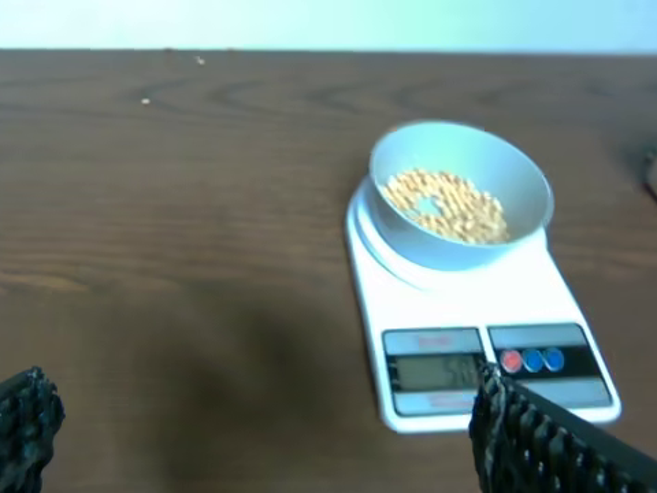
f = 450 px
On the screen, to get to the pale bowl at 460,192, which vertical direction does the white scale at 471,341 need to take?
Up.
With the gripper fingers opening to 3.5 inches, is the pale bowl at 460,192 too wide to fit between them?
Yes.
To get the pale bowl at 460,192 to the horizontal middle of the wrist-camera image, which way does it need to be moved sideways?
Left.
